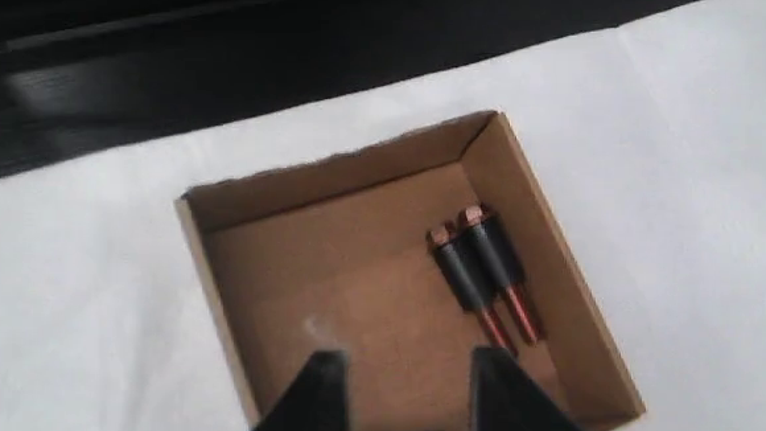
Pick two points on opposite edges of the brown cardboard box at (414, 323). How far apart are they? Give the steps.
True span ≈ 13.8 cm
Edge pixels: (368, 148), (442, 430)
Apparent span = √((442 − 368)² + (430 − 148)²) = 292 px
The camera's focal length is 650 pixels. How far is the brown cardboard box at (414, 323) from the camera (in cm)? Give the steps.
Depth = focal length × true span / apparent span = 650 × 13.8 / 292 = 30.7 cm
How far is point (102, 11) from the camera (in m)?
0.376
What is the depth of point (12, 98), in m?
0.335
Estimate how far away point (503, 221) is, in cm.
32.8
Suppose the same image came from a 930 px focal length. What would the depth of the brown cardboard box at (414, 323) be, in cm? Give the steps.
Depth = focal length × true span / apparent span = 930 × 13.8 / 292 = 44.0 cm
